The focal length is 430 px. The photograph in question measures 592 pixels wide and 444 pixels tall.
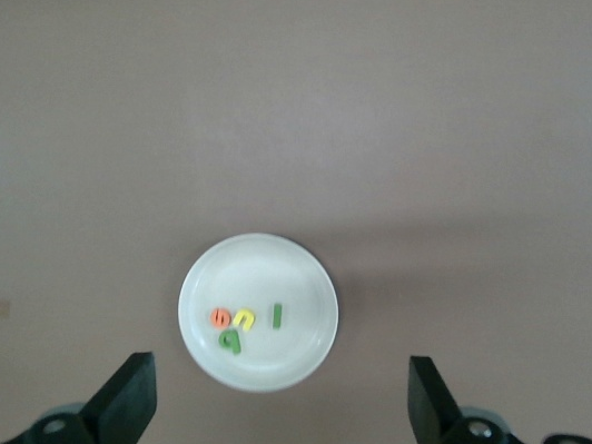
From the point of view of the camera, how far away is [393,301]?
544 millimetres

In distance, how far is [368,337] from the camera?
55.2cm

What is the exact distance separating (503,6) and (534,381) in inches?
18.44

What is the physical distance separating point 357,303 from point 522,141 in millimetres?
286

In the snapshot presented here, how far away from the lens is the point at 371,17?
509 millimetres

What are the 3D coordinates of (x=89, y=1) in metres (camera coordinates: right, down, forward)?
(-0.256, -0.273, 0.532)

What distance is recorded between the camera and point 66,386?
0.591m

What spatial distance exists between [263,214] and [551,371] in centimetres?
41.7

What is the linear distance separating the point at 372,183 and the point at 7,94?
0.475 metres

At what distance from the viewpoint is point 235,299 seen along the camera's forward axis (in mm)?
556

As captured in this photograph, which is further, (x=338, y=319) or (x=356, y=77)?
(x=338, y=319)

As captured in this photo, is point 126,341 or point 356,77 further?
point 126,341

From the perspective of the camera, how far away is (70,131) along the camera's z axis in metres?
0.551

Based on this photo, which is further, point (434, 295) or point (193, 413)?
point (193, 413)

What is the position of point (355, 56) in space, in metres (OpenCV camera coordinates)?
(0.073, -0.202, 0.515)

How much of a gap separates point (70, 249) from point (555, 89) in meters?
0.642

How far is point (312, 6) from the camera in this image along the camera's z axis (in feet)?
1.682

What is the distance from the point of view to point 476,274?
532 millimetres

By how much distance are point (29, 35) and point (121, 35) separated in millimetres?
118

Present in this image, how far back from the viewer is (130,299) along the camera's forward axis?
1.873ft

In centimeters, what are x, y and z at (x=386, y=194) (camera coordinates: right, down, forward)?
(11.3, -3.5, 53.1)
